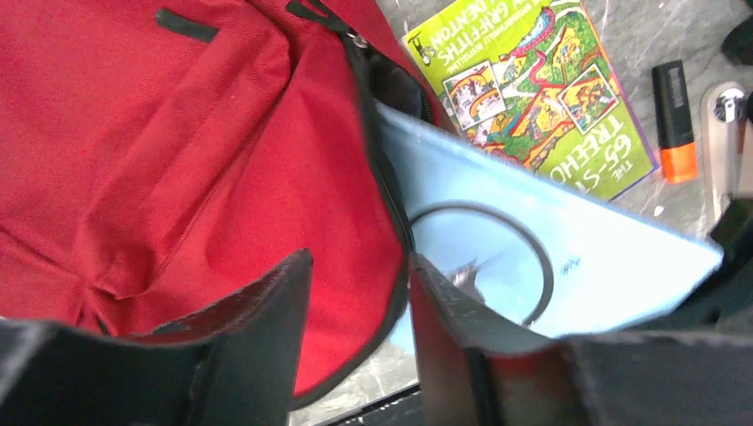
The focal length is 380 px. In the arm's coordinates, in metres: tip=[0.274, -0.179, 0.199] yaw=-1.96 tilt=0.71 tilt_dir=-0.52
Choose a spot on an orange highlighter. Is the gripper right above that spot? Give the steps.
Orange highlighter: at (674, 120)
Where the gripper would land: (344, 199)
Offset right in the image ≈ 0.287 m
Offset up in the image ≈ 0.069 m
Image right, in the arm's axes = (cos(yaw), sin(yaw)) = (cos(-1.96), sin(-1.96)) = (-0.379, -0.925)
Image up, in the arm's axes = (-sin(yaw), cos(yaw)) = (0.925, -0.379)
Move = offset right × image right + offset up × image up = 0.287 × (-0.379, -0.925) + 0.069 × (0.925, -0.379) = (-0.045, -0.292) m
Goal = tip + move = (0.274, -0.179) + (-0.045, -0.292) = (0.229, -0.471) m
Distance to move = √((-0.045)² + (-0.292)²) = 0.295 m
Lined up (within 0.02 m)? 0.295 ≥ 0.02, so no
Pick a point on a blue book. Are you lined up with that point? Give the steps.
Blue book: at (550, 257)
Where the gripper would land: (344, 199)
Offset right in the image ≈ 0.102 m
Offset up in the image ≈ -0.012 m
Image right, in the arm's axes = (cos(yaw), sin(yaw)) = (cos(-1.96), sin(-1.96)) = (-0.379, -0.925)
Image up, in the arm's axes = (-sin(yaw), cos(yaw)) = (0.925, -0.379)
Move = offset right × image right + offset up × image up = 0.102 × (-0.379, -0.925) + (-0.012) × (0.925, -0.379) = (-0.050, -0.090) m
Goal = tip + move = (0.274, -0.179) + (-0.050, -0.090) = (0.224, -0.269) m
Distance to move = √((-0.050)² + (-0.090)²) = 0.103 m
Lined up (within 0.02 m)? 0.103 ≥ 0.02, so no
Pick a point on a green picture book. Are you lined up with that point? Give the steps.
Green picture book: at (533, 89)
Where the gripper would land: (344, 199)
Offset right in the image ≈ 0.140 m
Offset up in the image ≈ 0.088 m
Image right, in the arm's axes = (cos(yaw), sin(yaw)) = (cos(-1.96), sin(-1.96)) = (-0.379, -0.925)
Image up, in the arm's axes = (-sin(yaw), cos(yaw)) = (0.925, -0.379)
Move = offset right × image right + offset up × image up = 0.140 × (-0.379, -0.925) + 0.088 × (0.925, -0.379) = (0.028, -0.163) m
Goal = tip + move = (0.274, -0.179) + (0.028, -0.163) = (0.302, -0.342) m
Distance to move = √(0.028² + (-0.163)²) = 0.165 m
Lined up (within 0.02 m)? 0.165 ≥ 0.02, so no
